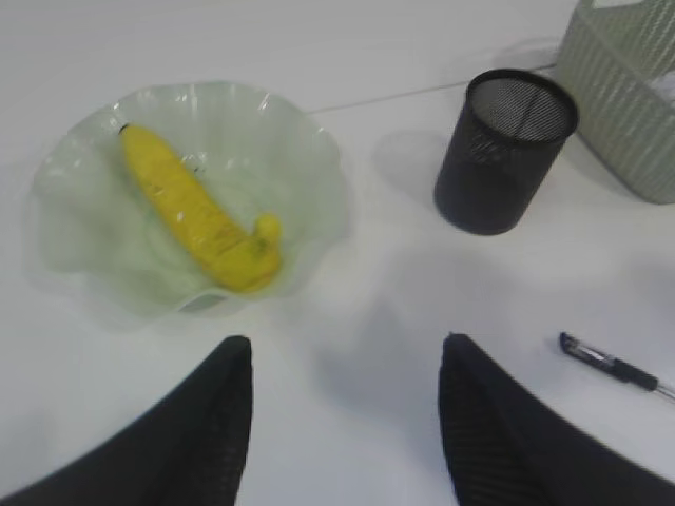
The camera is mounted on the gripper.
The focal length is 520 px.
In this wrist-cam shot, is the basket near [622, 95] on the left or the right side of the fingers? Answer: Right
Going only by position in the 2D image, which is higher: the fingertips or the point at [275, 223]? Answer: The point at [275, 223]
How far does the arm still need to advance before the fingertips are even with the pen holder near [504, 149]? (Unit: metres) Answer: 0.268 metres
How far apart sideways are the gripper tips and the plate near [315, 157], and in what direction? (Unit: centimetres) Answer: Left by 2.2 centimetres
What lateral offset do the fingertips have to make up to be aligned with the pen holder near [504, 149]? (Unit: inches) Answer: Right by 4.5 inches
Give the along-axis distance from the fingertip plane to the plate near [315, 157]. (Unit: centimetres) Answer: 31.1 centimetres
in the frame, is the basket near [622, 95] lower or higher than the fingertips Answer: Higher
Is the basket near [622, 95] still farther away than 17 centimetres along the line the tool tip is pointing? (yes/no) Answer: Yes
